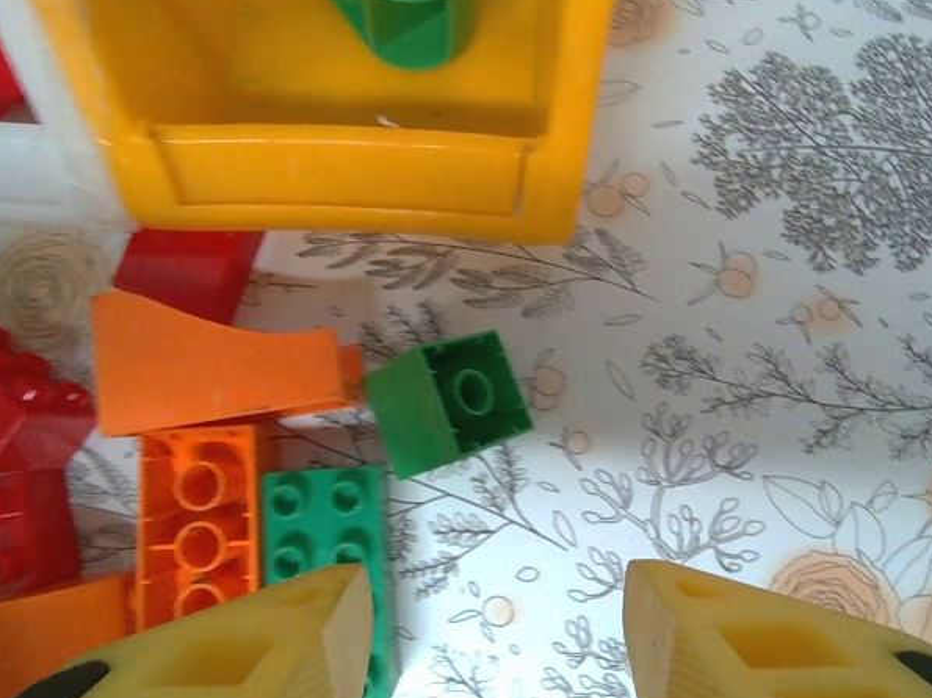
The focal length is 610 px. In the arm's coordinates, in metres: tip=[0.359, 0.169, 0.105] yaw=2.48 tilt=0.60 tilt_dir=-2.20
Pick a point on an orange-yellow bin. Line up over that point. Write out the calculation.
Orange-yellow bin: at (332, 157)
Spot straight below the gripper: (502, 525)
Error right in the image ≈ -0.041 m
Error up in the image ≈ 0.095 m
Image right, in the arm's axes = (cos(yaw), sin(yaw)) = (cos(2.48), sin(2.48)) = (-0.789, 0.614)
Image up, in the arm's axes = (-sin(yaw), cos(yaw)) = (-0.614, -0.789)
Move = error right × image right + error up × image up = -0.041 × (-0.789, 0.614) + 0.095 × (-0.614, -0.789) = (-0.026, -0.100) m
New position = tip + move = (0.359, 0.169) + (-0.026, -0.100) = (0.333, 0.069) m
Length of the move = √((-0.026)² + (-0.100)²) = 0.103 m
Already lined up (within 0.02 m)? 0.103 ≥ 0.02, so no
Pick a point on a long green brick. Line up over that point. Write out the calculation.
Long green brick: at (323, 548)
Spot straight below the gripper: (502, 525)
Error right in the image ≈ -0.048 m
Error up in the image ≈ -0.003 m
Image right, in the arm's axes = (cos(yaw), sin(yaw)) = (cos(2.48), sin(2.48)) = (-0.789, 0.614)
Image up, in the arm's axes = (-sin(yaw), cos(yaw)) = (-0.614, -0.789)
Move = error right × image right + error up × image up = -0.048 × (-0.789, 0.614) + (-0.003) × (-0.614, -0.789) = (0.040, -0.027) m
New position = tip + move = (0.359, 0.169) + (0.040, -0.027) = (0.399, 0.142) m
Length of the move = √(0.040² + (-0.027)²) = 0.048 m
Already lined up (within 0.02 m)? 0.048 ≥ 0.02, so no
